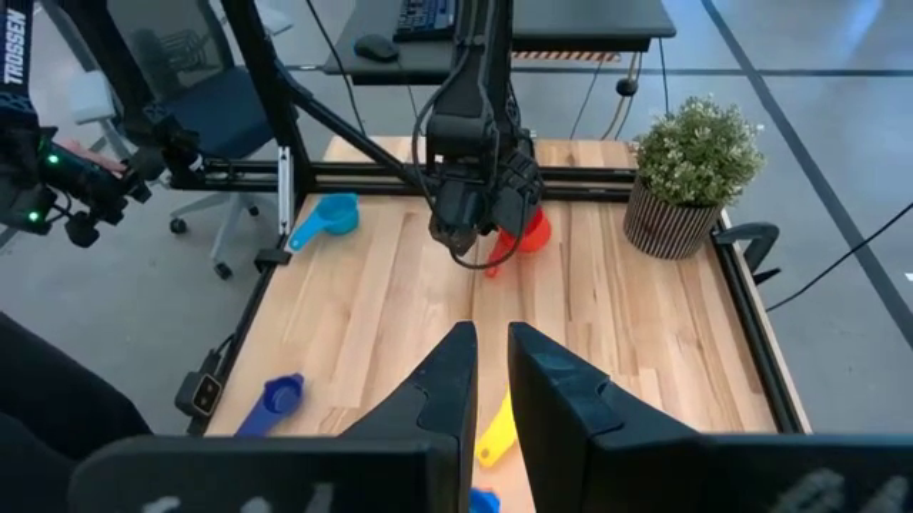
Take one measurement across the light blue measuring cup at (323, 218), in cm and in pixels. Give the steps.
Actual size ≈ 10.9 cm
Edge pixels: (297, 228), (357, 207)
Apparent size = √((357 - 297)² + (228 - 207)²) = 64 px
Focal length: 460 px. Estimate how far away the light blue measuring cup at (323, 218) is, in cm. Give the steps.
Distance = focal length · actual size / apparent size = 460 · 10.9 / 64 = 78.3 cm
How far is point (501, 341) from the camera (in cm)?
66.5
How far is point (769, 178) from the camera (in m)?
2.184
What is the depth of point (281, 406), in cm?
59.9
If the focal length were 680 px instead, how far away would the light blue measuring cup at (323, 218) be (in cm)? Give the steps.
Distance = focal length · actual size / apparent size = 680 · 10.9 / 64 = 115.8 cm
